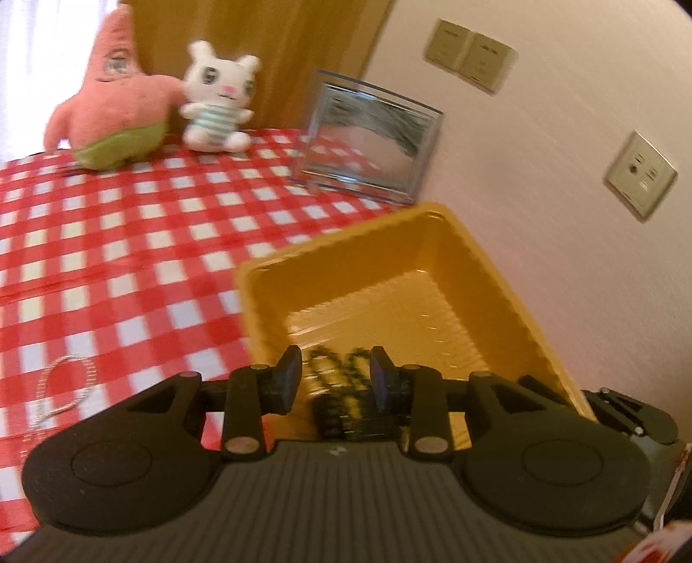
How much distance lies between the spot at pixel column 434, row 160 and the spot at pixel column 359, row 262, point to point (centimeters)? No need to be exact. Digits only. 33
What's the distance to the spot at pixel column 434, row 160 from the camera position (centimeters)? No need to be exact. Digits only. 53
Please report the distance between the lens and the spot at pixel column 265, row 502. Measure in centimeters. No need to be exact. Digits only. 4
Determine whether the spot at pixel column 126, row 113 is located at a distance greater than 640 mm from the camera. nope
